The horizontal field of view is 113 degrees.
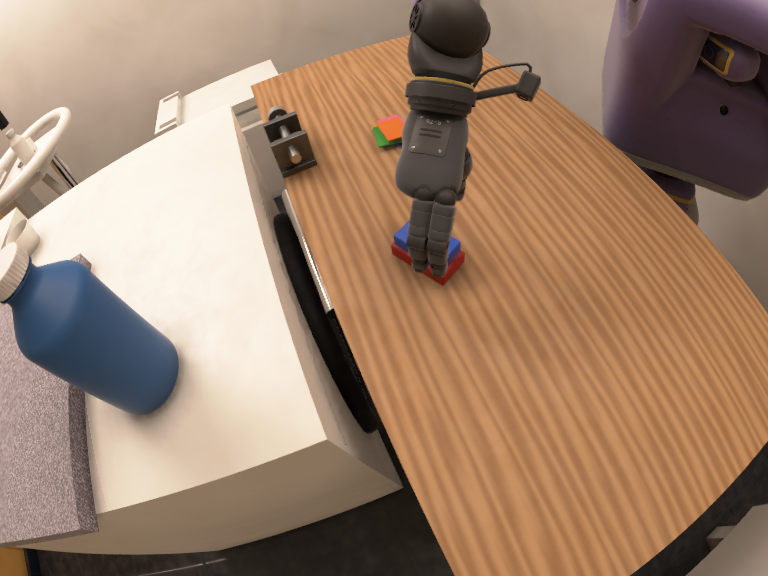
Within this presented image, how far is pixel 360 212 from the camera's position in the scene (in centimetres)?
53.3

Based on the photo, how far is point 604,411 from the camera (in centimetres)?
34.6

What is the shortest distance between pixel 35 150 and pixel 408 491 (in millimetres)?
1735

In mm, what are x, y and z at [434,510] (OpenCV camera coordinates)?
(47, 209, 323)

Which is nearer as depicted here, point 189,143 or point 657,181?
point 189,143

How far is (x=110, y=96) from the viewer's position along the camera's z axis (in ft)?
4.937

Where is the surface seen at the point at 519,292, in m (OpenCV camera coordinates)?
(0.158, 0.005, 0.435)

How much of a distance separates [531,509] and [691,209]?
35.37 inches

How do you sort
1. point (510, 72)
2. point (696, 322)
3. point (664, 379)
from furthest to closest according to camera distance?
point (510, 72), point (696, 322), point (664, 379)

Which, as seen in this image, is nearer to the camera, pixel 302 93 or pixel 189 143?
pixel 189 143

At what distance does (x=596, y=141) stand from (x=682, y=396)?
438 mm

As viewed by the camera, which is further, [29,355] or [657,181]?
[657,181]

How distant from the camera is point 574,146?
1.844 feet

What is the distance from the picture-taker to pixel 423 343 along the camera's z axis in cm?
41.7

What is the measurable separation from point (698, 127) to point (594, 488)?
63.7 centimetres

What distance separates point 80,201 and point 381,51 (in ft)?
2.481

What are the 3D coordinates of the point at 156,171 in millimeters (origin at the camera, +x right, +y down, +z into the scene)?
(-408, -209, 596)

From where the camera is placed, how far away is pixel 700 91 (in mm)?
459

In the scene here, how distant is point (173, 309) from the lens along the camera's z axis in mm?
424

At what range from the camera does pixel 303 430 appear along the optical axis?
33.2 cm

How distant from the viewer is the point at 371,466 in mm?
546

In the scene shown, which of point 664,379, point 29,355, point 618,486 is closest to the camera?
point 29,355

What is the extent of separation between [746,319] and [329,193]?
62.9 cm
